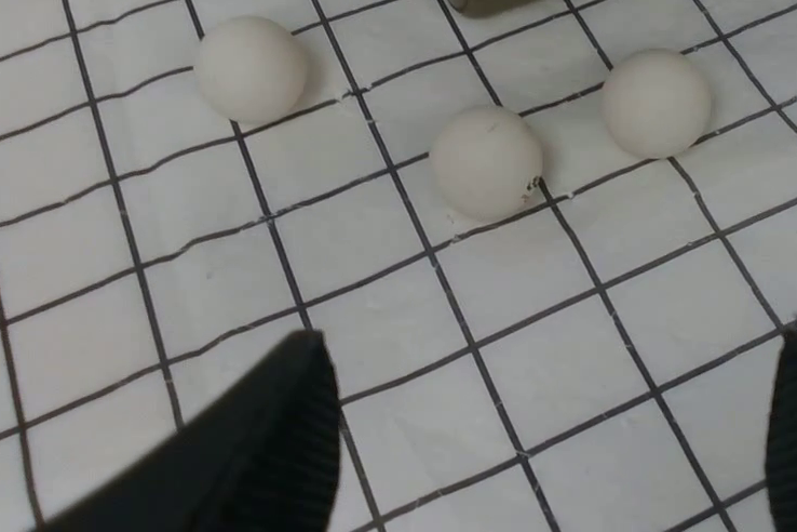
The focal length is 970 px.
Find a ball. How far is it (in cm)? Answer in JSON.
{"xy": [654, 95], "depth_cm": 34.4}
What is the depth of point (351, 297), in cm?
34.1
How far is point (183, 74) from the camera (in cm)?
39.5
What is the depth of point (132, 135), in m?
0.380
